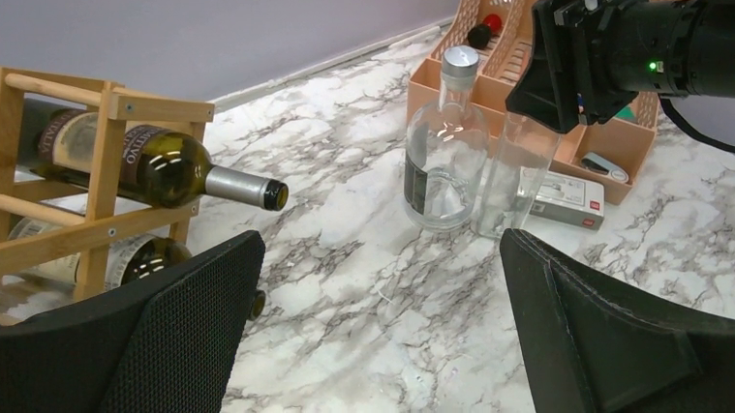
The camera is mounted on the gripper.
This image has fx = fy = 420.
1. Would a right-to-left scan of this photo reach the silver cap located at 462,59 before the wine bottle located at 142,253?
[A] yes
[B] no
[A] yes
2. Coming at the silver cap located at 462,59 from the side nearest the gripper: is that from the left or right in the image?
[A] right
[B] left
[B] left
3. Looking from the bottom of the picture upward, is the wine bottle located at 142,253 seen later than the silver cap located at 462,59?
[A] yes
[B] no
[B] no
